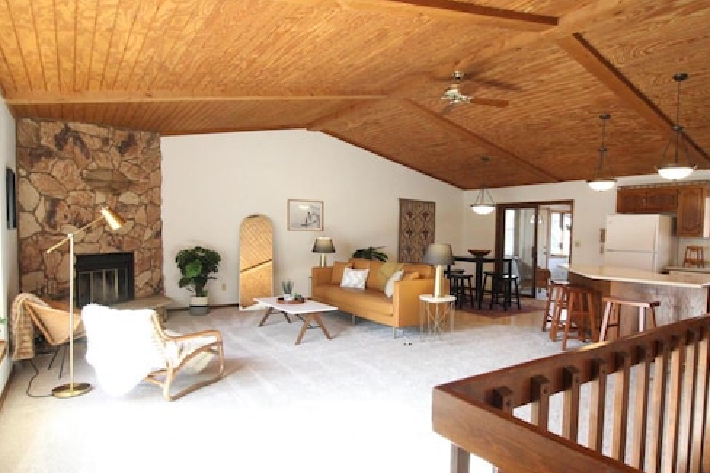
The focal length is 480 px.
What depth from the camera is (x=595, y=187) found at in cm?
535

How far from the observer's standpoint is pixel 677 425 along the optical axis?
6.24ft

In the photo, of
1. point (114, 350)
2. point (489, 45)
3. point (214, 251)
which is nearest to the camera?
point (114, 350)

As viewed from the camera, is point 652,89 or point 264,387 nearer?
point 264,387

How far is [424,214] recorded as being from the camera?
992 centimetres

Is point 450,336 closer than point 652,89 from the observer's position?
No

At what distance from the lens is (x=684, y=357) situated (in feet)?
6.04

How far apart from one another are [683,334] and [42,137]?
6.51 m

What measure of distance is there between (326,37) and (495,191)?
6643 mm

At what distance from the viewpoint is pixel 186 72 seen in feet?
14.5

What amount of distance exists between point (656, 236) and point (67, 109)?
24.2 ft

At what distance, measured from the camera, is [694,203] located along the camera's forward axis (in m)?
6.21

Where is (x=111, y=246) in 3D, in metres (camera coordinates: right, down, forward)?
(-3.20, 0.15, 6.59)

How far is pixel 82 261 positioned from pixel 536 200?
24.2 ft

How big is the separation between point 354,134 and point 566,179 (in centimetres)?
380

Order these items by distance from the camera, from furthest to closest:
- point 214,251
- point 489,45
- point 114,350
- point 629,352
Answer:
point 214,251 > point 489,45 > point 114,350 > point 629,352

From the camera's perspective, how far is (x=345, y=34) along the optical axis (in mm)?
3941

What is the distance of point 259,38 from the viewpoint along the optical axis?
12.7 ft

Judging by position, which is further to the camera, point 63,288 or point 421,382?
point 63,288

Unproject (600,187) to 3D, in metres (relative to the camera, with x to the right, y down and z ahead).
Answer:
(2.81, -0.56, 5.33)

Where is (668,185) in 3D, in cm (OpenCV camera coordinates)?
(442, -72, 647)

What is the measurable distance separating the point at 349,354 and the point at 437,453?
2.24m

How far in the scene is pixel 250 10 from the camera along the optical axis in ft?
11.1
